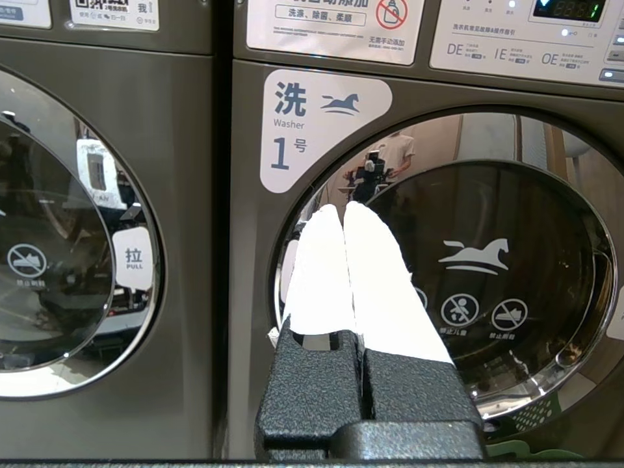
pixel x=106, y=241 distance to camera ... 60.1 centimeters
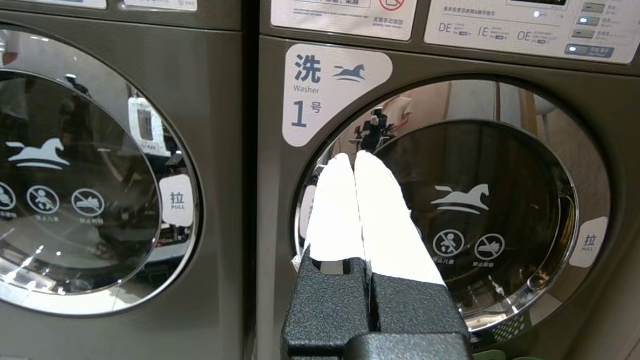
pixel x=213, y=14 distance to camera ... 49.5 centimeters
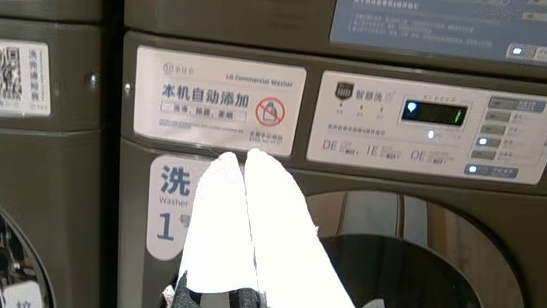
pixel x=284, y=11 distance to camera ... 49.1 centimeters
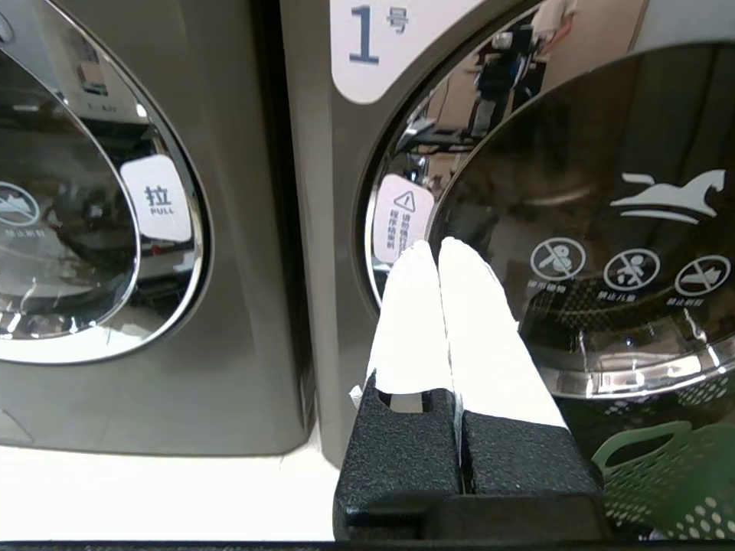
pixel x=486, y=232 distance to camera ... 47.2 centimeters
